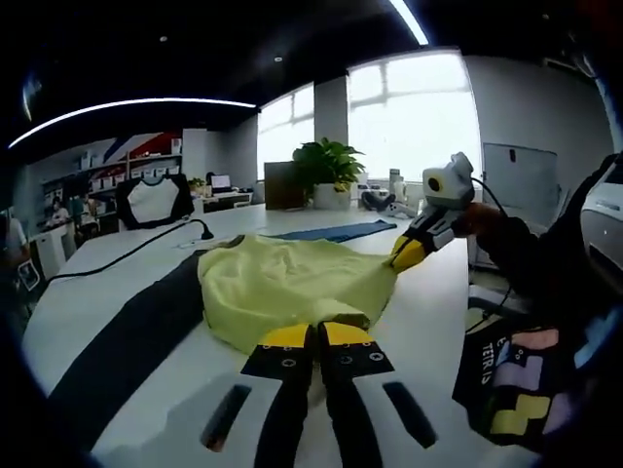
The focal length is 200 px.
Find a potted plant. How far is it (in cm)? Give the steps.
Pixel: (329, 168)
Endpoints: (313, 203), (335, 141)
Apparent size = √((335 - 313)² + (203 - 141)²) = 66 px
True size ≈ 33.9 cm
Distance = focal length · true size / apparent size = 200 · 33.9 / 66 = 102.7 cm
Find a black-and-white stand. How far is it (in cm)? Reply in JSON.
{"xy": [153, 200], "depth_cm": 83.7}
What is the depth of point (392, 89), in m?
2.074
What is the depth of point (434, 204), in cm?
29.4
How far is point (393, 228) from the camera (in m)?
0.609
